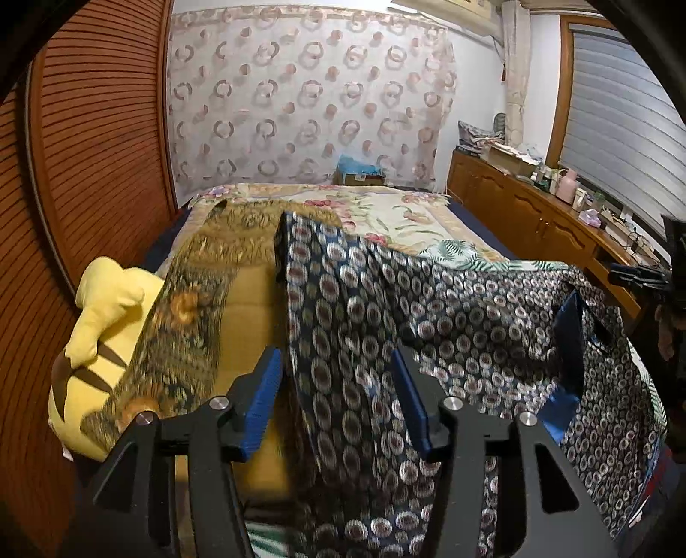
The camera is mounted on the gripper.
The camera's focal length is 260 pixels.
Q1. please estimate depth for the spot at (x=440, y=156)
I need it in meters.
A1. Somewhere near 1.98 m.

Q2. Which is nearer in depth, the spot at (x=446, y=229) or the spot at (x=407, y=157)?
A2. The spot at (x=446, y=229) is the nearer one.

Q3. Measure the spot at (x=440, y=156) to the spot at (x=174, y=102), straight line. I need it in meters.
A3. That's roughly 2.22 m.

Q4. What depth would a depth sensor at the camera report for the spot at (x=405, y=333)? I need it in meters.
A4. I'd estimate 0.22 m.

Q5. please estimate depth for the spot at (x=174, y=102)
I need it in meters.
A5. Somewhere near 1.31 m.

